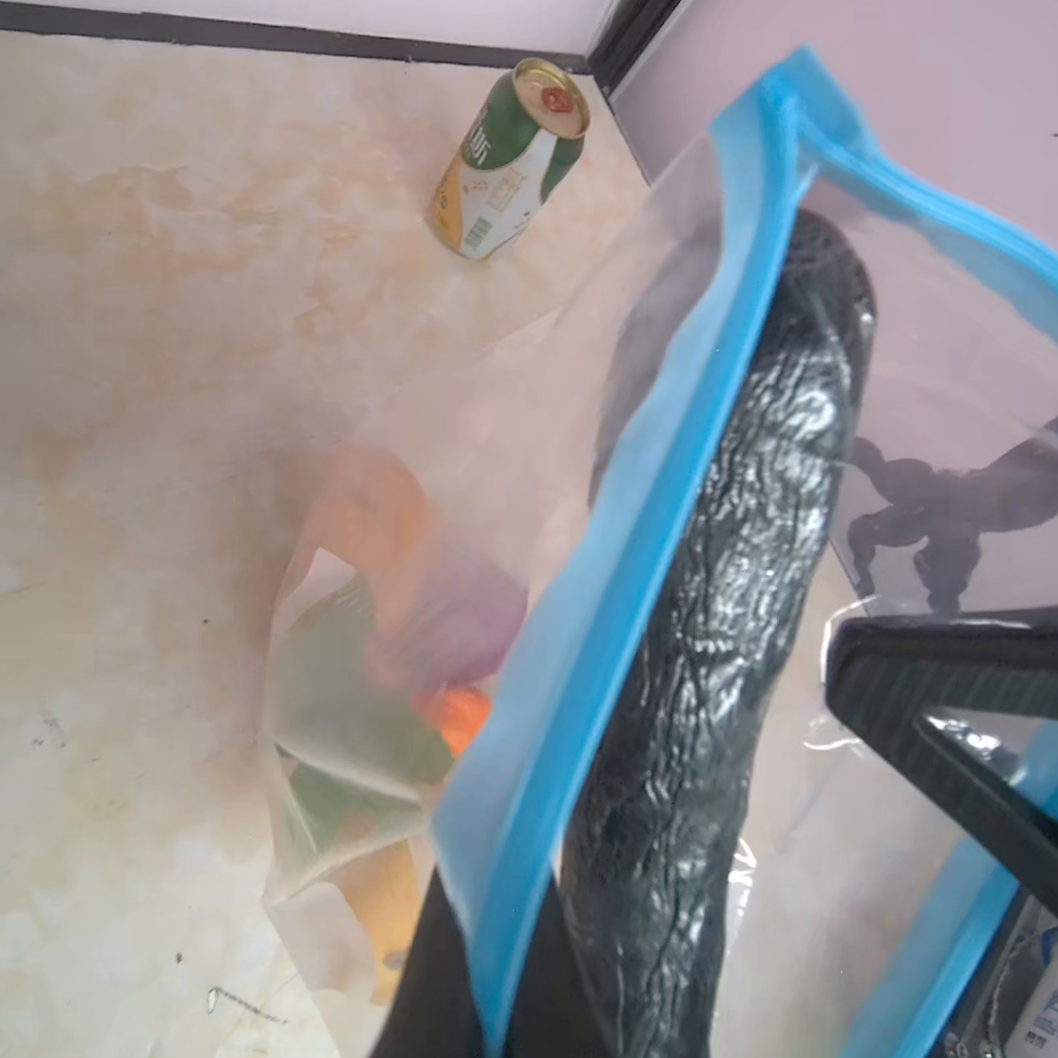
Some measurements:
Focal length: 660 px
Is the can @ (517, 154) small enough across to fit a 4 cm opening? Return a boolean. False
